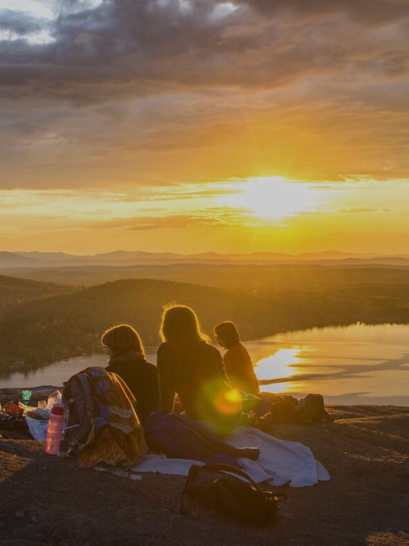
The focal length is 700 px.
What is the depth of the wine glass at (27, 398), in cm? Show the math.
Edges: (26, 389), (26, 405)
Physical size ≈ 28.3 cm
Size in pixels = 405 - 389 = 16 px
Distance = focal length · physical size / size in pixels = 700 · 28.3 / 16 = 1238.1 cm
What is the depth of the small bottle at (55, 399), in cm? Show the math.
Edges: (59, 391), (48, 409)
Physical size ≈ 30.1 cm
Size in pixels = √((59 - 48)² + (409 - 391)²) = 21 px
Distance = focal length · physical size / size in pixels = 700 · 30.1 / 21 = 1003.3 cm
